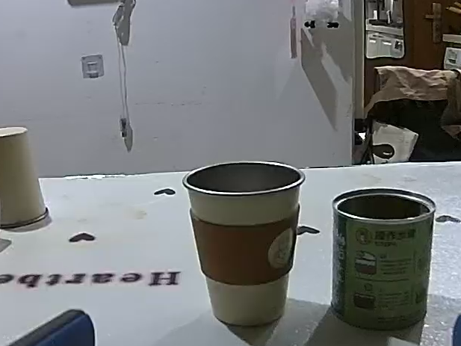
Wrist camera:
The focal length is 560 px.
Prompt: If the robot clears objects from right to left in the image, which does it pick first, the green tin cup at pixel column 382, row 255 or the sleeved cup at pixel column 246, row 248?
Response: the green tin cup

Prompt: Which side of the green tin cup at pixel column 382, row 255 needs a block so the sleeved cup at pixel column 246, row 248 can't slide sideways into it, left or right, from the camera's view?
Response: left

